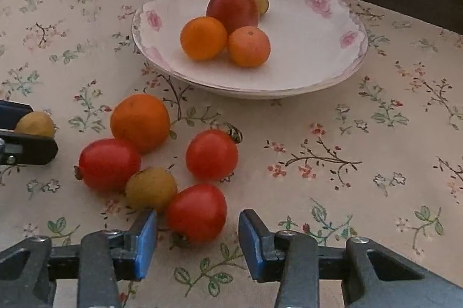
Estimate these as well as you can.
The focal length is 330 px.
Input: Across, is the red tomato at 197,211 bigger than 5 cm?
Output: No
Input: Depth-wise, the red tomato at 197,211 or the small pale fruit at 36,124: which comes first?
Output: The red tomato
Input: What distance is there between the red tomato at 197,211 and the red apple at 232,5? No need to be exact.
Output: ~16 cm
